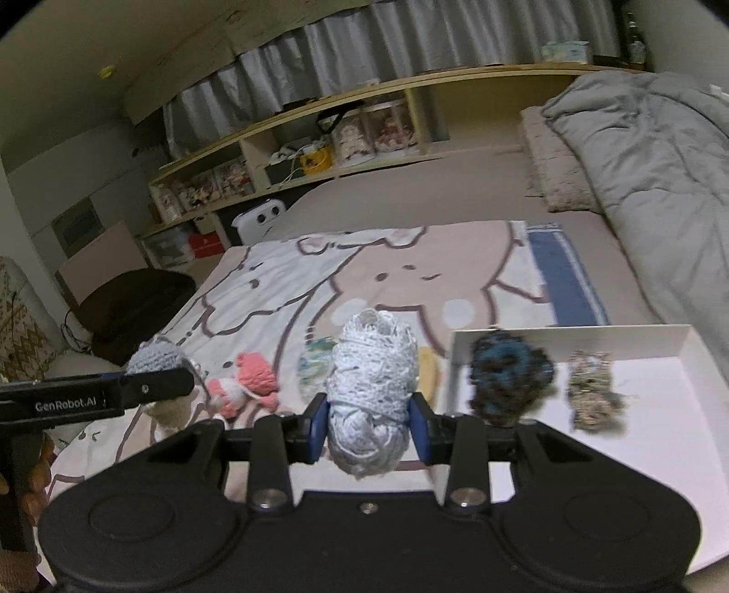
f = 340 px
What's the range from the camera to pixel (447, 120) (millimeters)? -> 1171
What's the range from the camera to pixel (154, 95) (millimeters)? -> 1309
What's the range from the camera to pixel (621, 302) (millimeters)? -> 401
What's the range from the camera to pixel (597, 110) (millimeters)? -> 525
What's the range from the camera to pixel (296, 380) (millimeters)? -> 434
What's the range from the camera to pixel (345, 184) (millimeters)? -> 1085
